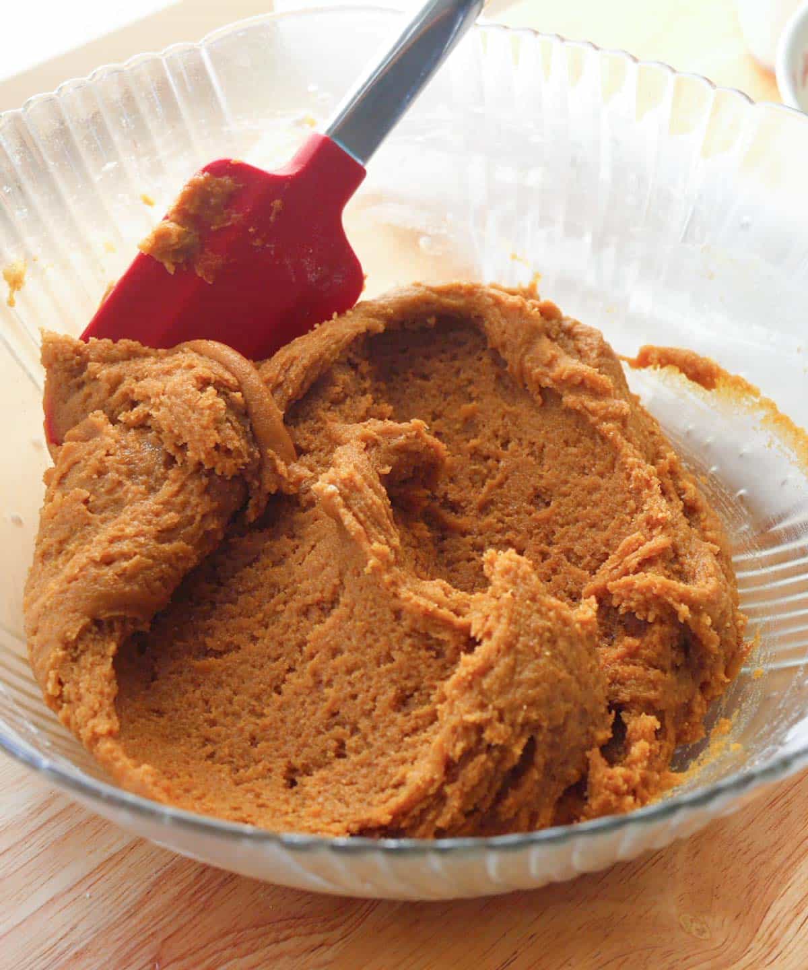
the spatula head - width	50 millimeters
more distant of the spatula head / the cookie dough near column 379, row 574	the spatula head
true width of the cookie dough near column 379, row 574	165 millimeters
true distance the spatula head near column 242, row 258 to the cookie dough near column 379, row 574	103 millimeters
